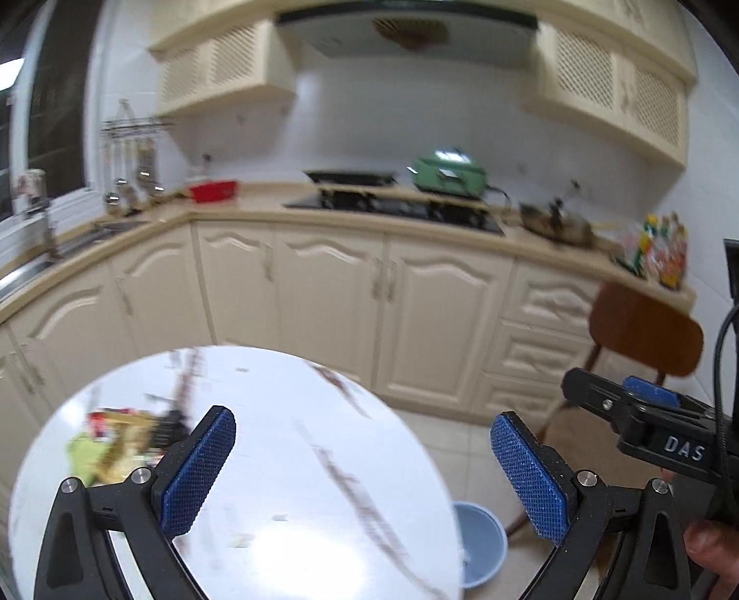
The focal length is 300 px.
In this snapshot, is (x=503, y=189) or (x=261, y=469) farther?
(x=503, y=189)

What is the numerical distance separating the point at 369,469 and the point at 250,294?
116.7cm

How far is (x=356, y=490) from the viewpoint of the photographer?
27.1 centimetres

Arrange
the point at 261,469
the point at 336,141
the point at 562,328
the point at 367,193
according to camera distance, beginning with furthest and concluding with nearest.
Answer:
the point at 336,141 > the point at 367,193 > the point at 562,328 > the point at 261,469

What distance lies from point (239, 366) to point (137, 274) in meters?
0.869

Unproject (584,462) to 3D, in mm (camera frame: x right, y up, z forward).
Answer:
(535, -391, 549)

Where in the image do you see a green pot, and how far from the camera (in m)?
[451, 173], 0.914 m

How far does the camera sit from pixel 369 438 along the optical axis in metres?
0.333

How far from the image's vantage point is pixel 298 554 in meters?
0.204

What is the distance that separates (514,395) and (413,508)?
0.988 meters

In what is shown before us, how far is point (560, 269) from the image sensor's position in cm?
82.4

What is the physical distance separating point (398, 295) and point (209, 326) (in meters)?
0.942

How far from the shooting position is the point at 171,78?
121.4 cm

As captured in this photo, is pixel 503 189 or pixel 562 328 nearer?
pixel 562 328

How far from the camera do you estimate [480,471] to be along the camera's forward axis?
3.209 feet

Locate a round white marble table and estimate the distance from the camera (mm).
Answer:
(282,453), 306 mm

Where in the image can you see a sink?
[32,271]

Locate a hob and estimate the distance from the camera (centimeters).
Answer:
(395, 210), 107.9 centimeters

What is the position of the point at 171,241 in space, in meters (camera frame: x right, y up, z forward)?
(-0.802, 0.247, 1.062)

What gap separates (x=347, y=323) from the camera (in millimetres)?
1198

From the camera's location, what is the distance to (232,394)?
1.243 ft
